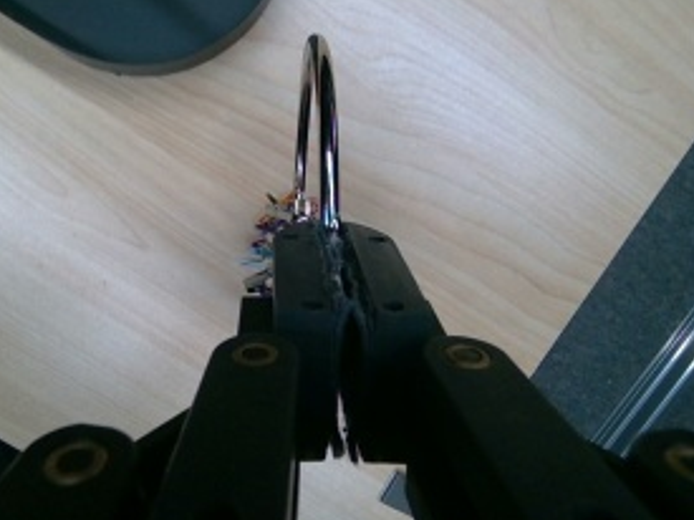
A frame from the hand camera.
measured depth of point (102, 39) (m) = 0.265
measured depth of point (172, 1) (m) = 0.270
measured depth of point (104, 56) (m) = 0.267
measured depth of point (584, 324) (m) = 1.102
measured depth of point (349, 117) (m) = 0.298
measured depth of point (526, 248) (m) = 0.329
